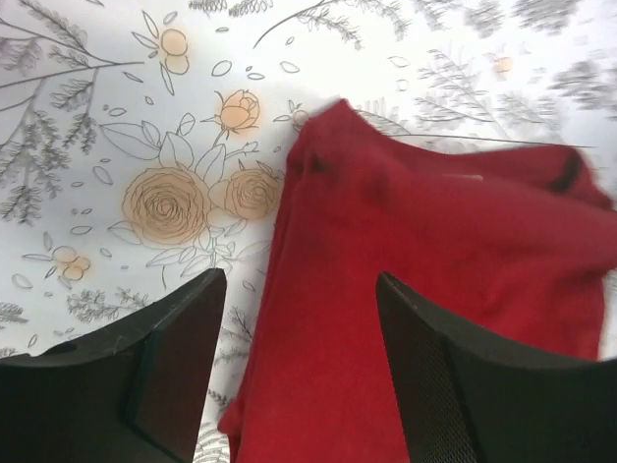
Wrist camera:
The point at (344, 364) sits 22.5 cm from the camera.
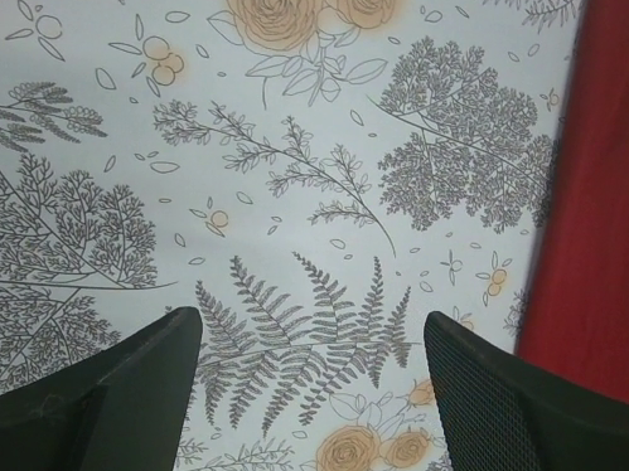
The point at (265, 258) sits 22.9 cm from the camera.
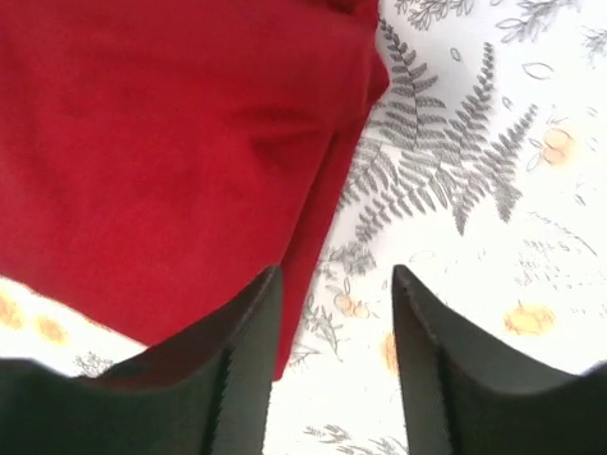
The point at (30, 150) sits 24.7 cm from the camera.
